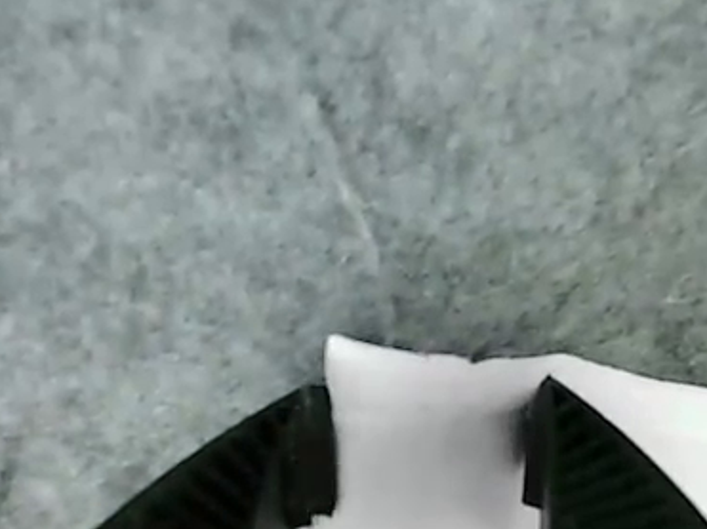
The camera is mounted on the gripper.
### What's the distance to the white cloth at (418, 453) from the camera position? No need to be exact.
Roughly 12 centimeters from the viewpoint.

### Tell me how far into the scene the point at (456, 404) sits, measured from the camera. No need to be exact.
I'd estimate 12 centimeters.

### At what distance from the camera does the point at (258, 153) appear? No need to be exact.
The camera is 11 centimeters from the point at (258, 153).

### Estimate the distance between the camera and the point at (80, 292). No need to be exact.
That's 12 centimeters.

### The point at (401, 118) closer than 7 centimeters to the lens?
no

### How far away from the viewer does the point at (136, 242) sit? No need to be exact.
The point at (136, 242) sits about 12 centimeters away.

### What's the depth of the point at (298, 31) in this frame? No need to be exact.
That's 11 centimeters.

